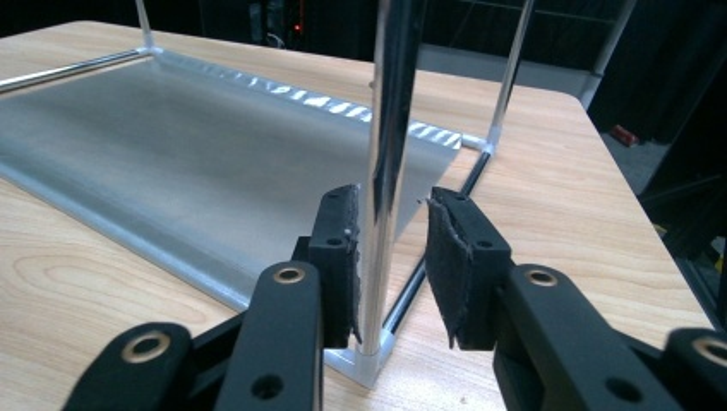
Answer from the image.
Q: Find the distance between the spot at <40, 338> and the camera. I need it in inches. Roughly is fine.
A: About 7 inches
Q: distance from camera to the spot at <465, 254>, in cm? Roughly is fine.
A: About 8 centimeters
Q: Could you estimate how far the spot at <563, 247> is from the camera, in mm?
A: About 258 millimeters
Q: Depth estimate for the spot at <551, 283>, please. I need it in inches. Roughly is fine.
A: About 3 inches
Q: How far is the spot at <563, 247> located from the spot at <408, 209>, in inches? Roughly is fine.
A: About 4 inches
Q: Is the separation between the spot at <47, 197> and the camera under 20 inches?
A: Yes
